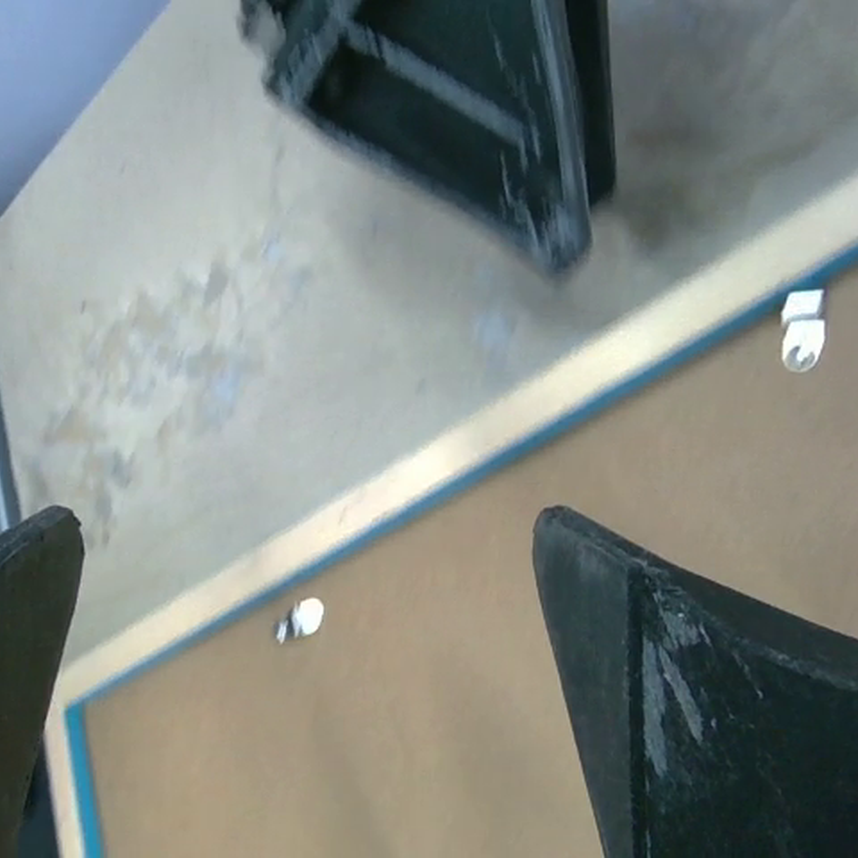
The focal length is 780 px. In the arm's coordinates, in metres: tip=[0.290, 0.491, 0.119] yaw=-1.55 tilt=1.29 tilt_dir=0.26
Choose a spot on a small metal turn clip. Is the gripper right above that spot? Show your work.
Small metal turn clip: pixel (803, 320)
Going straight down, the gripper lands at: (531, 578)
Error right in the image ≈ 0.079 m
Error up in the image ≈ 0.057 m
Image right, in the arm's axes = (cos(yaw), sin(yaw)) = (cos(-1.55), sin(-1.55)) = (0.021, -1.000)
Image up, in the arm's axes = (-sin(yaw), cos(yaw)) = (1.000, 0.021)
Move = error right * image right + error up * image up = 0.079 * (0.021, -1.000) + 0.057 * (1.000, 0.021) = (0.059, -0.078) m
New position = tip + move = (0.290, 0.491) + (0.059, -0.078) = (0.349, 0.413) m
Distance to move = sqrt(0.059^2 + (-0.078)^2) = 0.098 m
Lined up (within 0.02 m)? 0.098 >= 0.02, so no
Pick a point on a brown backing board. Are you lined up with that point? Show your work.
Brown backing board: pixel (844, 487)
Going straight down, the gripper lands at: (531, 578)
Error right in the image ≈ 0.080 m
Error up in the image ≈ 0.014 m
Image right, in the arm's axes = (cos(yaw), sin(yaw)) = (cos(-1.55), sin(-1.55)) = (0.021, -1.000)
Image up, in the arm's axes = (-sin(yaw), cos(yaw)) = (1.000, 0.021)
Move = error right * image right + error up * image up = 0.080 * (0.021, -1.000) + 0.014 * (1.000, 0.021) = (0.016, -0.080) m
New position = tip + move = (0.290, 0.491) + (0.016, -0.080) = (0.306, 0.411) m
Distance to move = sqrt(0.016^2 + (-0.080)^2) = 0.082 m
Lined up (within 0.02 m)? 0.082 >= 0.02, so no
